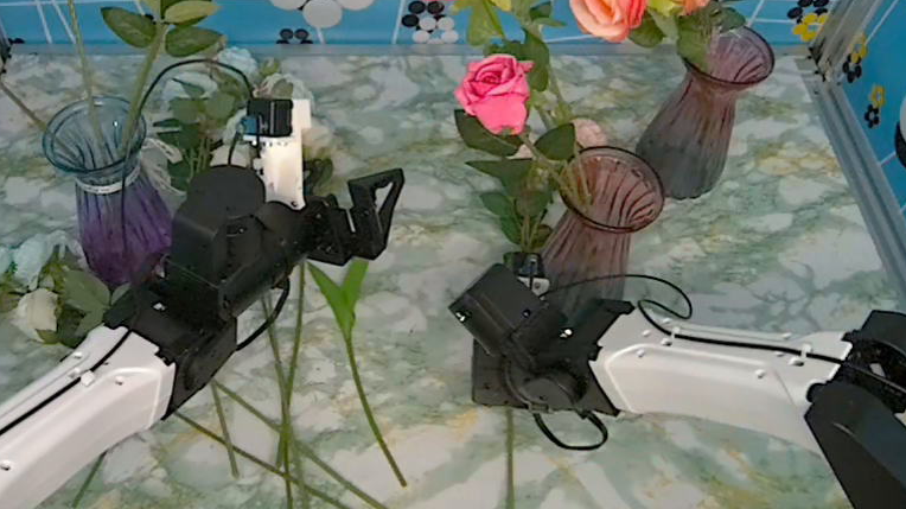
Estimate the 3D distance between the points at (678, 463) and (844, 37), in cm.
67.3
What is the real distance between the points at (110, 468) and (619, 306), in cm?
52.9
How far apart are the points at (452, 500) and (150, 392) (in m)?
0.41
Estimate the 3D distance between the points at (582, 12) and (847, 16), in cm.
68.2
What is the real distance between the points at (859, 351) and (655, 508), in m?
0.41
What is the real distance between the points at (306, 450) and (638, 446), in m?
0.34
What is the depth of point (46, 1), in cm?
120.8
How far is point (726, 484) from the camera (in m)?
0.85
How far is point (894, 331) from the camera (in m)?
0.50
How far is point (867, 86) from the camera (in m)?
1.18
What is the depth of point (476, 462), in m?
0.87
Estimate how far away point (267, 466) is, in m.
0.86
